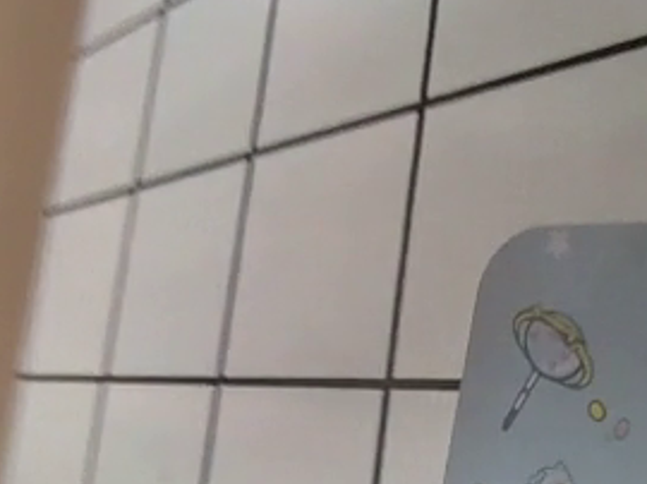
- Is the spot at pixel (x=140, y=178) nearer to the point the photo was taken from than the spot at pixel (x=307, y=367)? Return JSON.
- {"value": false}
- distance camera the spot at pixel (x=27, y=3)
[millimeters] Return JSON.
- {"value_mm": 661}
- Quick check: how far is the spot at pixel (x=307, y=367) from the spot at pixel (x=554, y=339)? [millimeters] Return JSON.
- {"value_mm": 179}
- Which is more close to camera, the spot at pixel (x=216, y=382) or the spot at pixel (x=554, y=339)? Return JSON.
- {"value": "spot at pixel (x=554, y=339)"}
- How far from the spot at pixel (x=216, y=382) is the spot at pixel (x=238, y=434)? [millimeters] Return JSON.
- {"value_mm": 31}
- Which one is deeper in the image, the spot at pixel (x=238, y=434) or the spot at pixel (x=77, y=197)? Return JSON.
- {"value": "spot at pixel (x=77, y=197)"}
